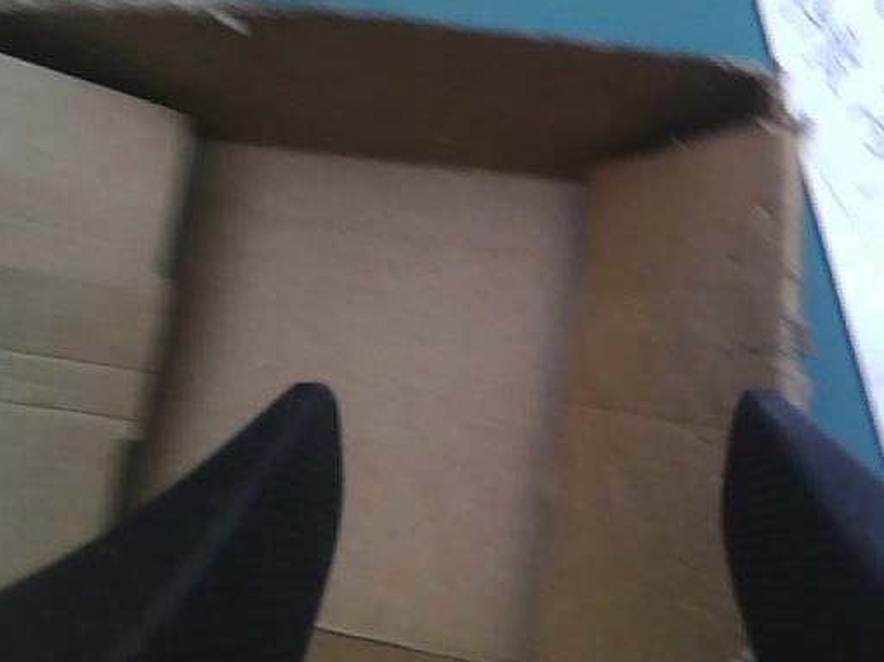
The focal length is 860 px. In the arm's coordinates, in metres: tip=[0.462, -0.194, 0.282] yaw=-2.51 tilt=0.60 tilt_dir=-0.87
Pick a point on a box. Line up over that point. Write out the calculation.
Box: at (520, 244)
Spot straight below the gripper: (550, 434)
Error right in the image ≈ -0.012 m
Error up in the image ≈ 0.067 m
Image right, in the arm's axes = (cos(yaw), sin(yaw)) = (cos(-2.51), sin(-2.51)) = (-0.807, -0.590)
Image up, in the arm's axes = (-sin(yaw), cos(yaw)) = (0.590, -0.807)
Move = error right × image right + error up × image up = -0.012 × (-0.807, -0.590) + 0.067 × (0.590, -0.807) = (0.049, -0.047) m
New position = tip + move = (0.462, -0.194) + (0.049, -0.047) = (0.511, -0.241) m
Length of the move = √(0.049² + (-0.047)²) = 0.068 m
Lined up before moving (within 0.02 m)? 0.068 ≥ 0.02, so no
